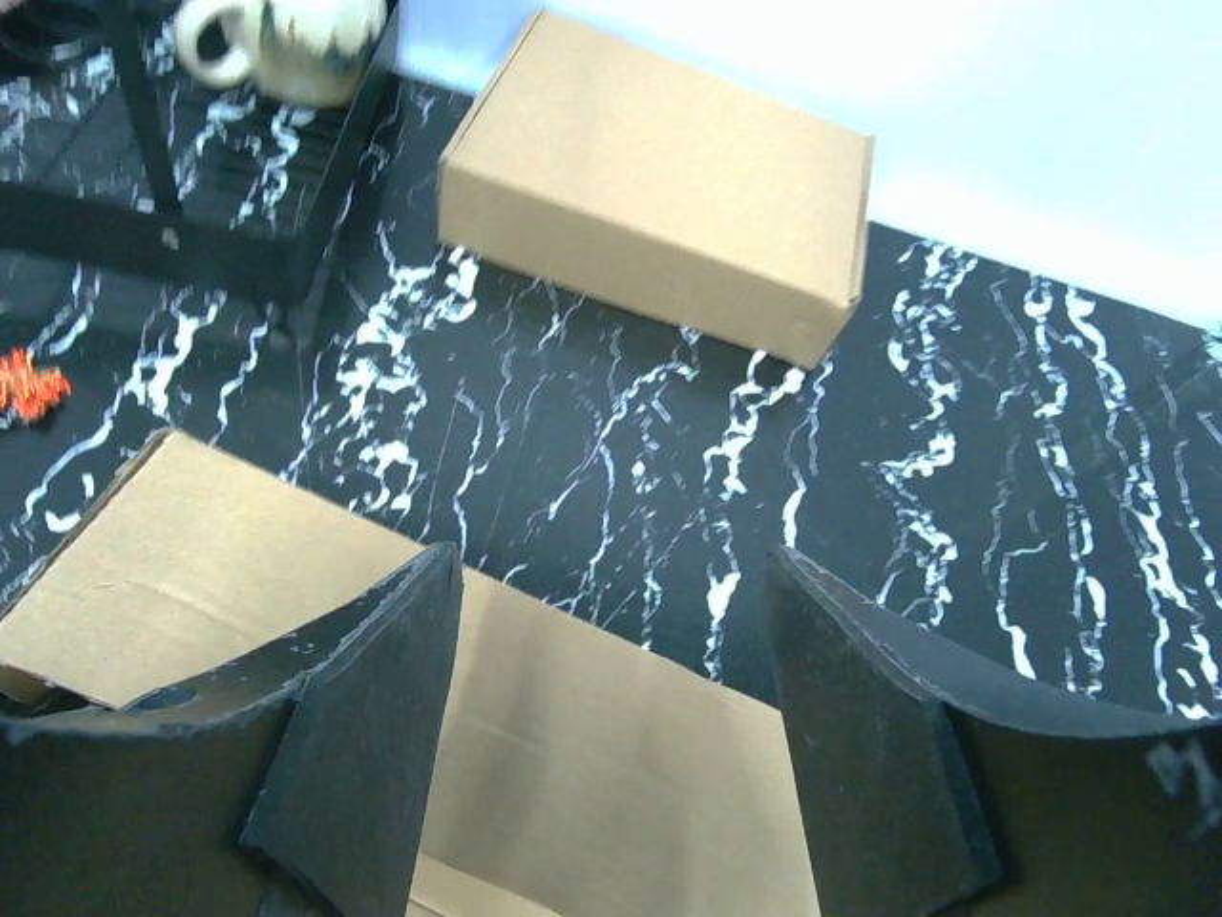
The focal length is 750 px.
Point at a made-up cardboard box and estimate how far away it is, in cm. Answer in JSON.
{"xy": [659, 182], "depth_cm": 45.9}
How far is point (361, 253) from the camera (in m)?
0.46
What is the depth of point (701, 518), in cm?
42.0
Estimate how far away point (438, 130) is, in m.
0.53
